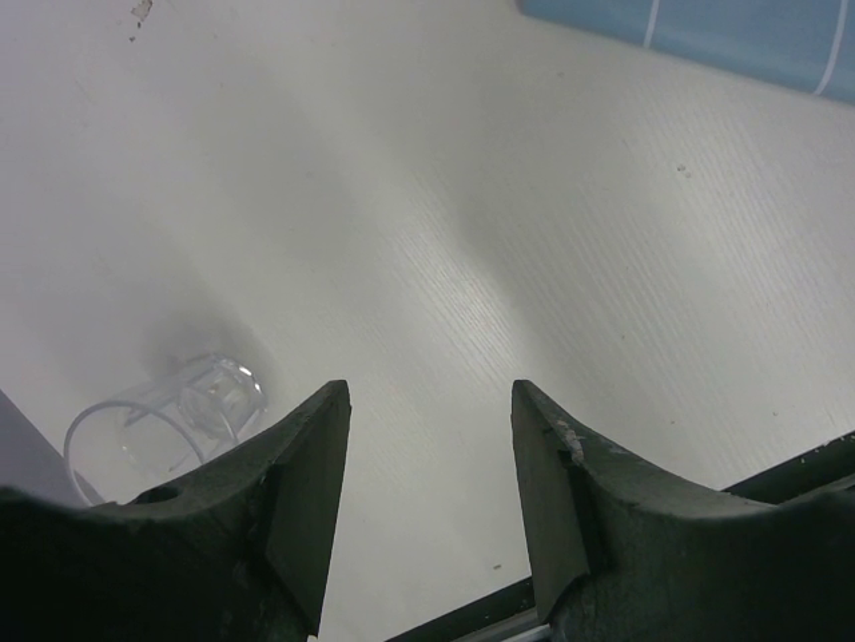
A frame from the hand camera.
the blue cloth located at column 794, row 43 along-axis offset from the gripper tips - 18.1 cm.
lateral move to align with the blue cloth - Right by 17.8 cm.
